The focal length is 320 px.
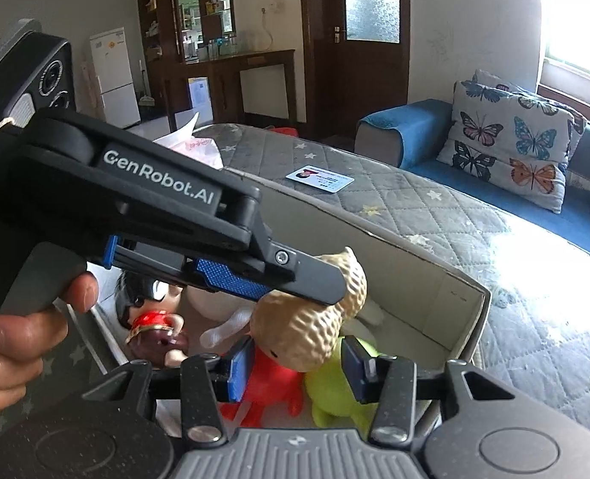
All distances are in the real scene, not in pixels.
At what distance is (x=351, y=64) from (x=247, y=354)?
243.2 centimetres

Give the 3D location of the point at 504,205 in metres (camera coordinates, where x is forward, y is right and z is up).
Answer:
(0.995, 0.778, 0.143)

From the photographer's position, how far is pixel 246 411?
0.175 meters

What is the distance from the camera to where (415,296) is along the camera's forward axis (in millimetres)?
221

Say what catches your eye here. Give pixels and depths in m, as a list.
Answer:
- green toy [336,392]: 0.163 m
- box [459,311]: 0.195 m
- red toy [267,390]: 0.165 m

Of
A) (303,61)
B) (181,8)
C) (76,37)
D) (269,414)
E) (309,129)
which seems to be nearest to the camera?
(269,414)

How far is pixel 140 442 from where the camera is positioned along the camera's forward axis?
0.047m

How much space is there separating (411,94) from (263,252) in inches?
77.68

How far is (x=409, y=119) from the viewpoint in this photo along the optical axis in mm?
1160

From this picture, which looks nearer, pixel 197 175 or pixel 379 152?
pixel 197 175

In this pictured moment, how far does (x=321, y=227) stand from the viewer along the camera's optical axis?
26.4 cm

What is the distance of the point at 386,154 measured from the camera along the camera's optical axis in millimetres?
1148

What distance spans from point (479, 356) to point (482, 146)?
128.3cm

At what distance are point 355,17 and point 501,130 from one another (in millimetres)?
1567

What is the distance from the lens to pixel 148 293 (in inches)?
7.95

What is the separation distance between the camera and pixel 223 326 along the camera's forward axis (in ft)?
0.680

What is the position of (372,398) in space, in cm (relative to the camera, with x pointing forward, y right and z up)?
(9.1, 2.5, -5.1)

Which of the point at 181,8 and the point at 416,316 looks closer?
the point at 416,316
